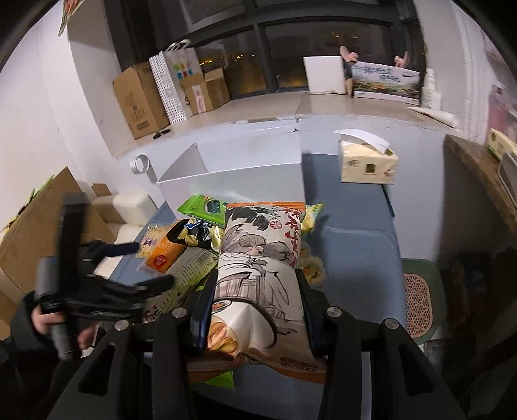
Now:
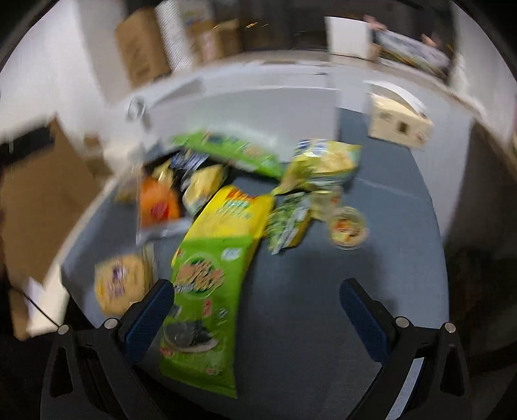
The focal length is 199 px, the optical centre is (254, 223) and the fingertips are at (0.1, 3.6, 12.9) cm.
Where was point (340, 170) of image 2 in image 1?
[301, 229]
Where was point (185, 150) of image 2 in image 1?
[191, 218]
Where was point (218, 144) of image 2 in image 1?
[215, 211]
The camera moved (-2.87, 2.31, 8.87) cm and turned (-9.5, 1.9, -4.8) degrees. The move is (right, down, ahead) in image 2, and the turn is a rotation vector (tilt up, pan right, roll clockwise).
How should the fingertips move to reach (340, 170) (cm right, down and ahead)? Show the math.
Match in image 1: (301, 229)
Lens distortion: too large to triangulate
Depth ≈ 18.2 cm
Right of the camera ≈ 8.6 cm
Down from the camera ≈ -5.4 cm
Offset = (right, down, depth) − fingertips = (8.6, -5.4, 18.2) − (0.1, 3.6, 12.9) = (8.5, -9.0, 5.3) cm
Would closing now pinch that exact spot? no
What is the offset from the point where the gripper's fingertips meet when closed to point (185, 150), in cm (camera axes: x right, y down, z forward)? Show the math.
Match in image 1: (191, 218)
Lens distortion: too large to triangulate
Depth ≈ 22.6 cm
Right of the camera ≈ -8.6 cm
Down from the camera ≈ -9.1 cm
Offset = (right, down, depth) − fingertips = (-8.6, -9.1, 22.6) − (0.1, 3.6, 12.9) = (-8.7, -12.7, 9.7) cm
Would closing now pinch that exact spot? no
